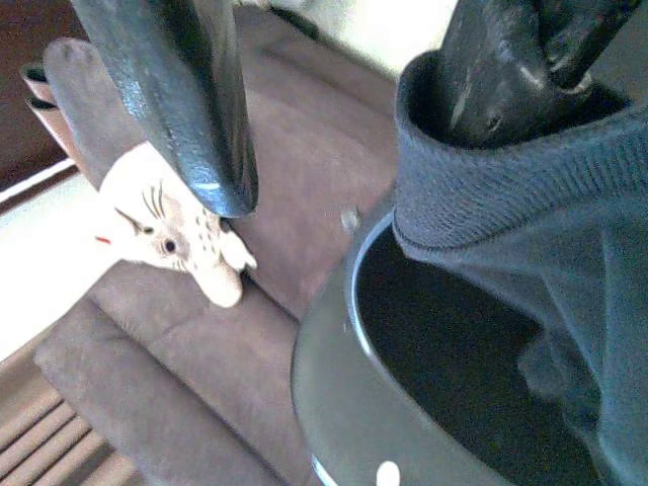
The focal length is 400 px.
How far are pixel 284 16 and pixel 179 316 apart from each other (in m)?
0.759

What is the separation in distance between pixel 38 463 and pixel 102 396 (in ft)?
1.157

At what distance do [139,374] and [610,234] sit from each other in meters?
1.018

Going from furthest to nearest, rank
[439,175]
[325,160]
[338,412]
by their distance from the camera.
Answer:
[325,160]
[338,412]
[439,175]

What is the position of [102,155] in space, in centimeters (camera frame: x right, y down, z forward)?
(-38.3, -15.6, 68.0)

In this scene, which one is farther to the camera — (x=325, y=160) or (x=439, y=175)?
(x=325, y=160)

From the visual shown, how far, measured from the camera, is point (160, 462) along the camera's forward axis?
2.825 ft

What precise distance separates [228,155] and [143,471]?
101.7cm

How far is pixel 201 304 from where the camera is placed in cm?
95.4

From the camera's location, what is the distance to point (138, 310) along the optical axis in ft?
3.138

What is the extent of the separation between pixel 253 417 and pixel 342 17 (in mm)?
913

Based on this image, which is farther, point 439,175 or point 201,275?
point 201,275

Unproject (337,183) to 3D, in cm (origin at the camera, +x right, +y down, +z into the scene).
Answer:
(1.6, -9.8, 62.0)

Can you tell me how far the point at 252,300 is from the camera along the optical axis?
3.100ft

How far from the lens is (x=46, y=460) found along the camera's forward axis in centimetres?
103.3

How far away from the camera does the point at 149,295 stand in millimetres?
966

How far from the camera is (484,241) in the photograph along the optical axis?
74mm

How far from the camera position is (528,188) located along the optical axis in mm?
60

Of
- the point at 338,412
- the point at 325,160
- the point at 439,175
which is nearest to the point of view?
the point at 439,175

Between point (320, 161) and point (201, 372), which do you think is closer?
point (320, 161)

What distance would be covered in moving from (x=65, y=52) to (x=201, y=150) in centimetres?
80.1

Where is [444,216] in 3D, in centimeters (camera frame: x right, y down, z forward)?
(2.1, -0.6, 7.2)

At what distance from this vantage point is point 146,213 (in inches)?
27.11
